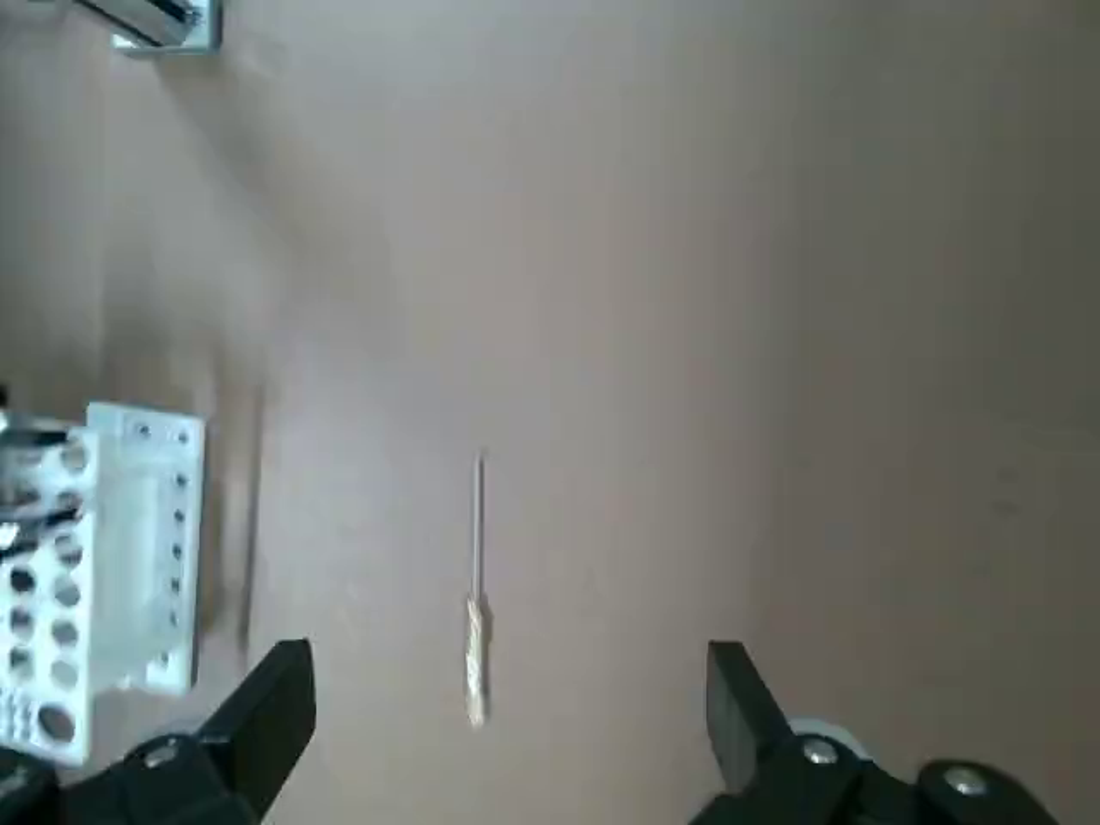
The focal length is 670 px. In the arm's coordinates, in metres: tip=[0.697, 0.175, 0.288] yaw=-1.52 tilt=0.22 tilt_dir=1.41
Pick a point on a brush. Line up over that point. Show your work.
Brush: at (478, 604)
Spot straight below the gripper: (633, 466)
Offset right in the picture ≈ -0.109 m
Offset up in the picture ≈ -0.101 m
Picture right, in the arm's axes = (cos(yaw), sin(yaw)) = (cos(-1.52), sin(-1.52)) = (0.051, -0.999)
Picture up, in the arm's axes = (-sin(yaw), cos(yaw)) = (0.999, 0.051)
Move = offset right × picture right + offset up × picture up = -0.109 × (0.051, -0.999) + (-0.101) × (0.999, 0.051) = (-0.106, 0.104) m
Target = tip + move = (0.697, 0.175) + (-0.106, 0.104) = (0.591, 0.279) m
Distance to move = √((-0.106)² + 0.104²) = 0.148 m
Lined up to begin with (within 0.02 m)? 0.148 ≥ 0.02, so no
